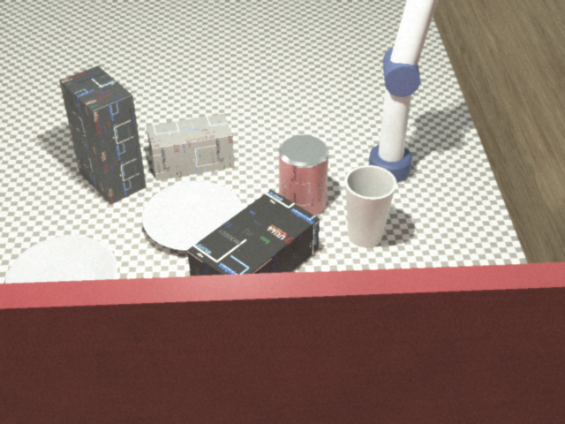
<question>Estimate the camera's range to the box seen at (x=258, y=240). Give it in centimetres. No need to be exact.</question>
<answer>108 centimetres</answer>
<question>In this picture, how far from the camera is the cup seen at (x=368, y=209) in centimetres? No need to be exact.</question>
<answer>110 centimetres</answer>
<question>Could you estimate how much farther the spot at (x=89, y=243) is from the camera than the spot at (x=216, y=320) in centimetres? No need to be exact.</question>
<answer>66 centimetres</answer>
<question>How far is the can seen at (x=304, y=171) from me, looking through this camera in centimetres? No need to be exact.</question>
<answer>114 centimetres</answer>
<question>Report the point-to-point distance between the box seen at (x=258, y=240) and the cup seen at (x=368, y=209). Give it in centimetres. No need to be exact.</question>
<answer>16 centimetres</answer>
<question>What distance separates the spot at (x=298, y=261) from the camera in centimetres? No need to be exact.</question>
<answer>113 centimetres</answer>
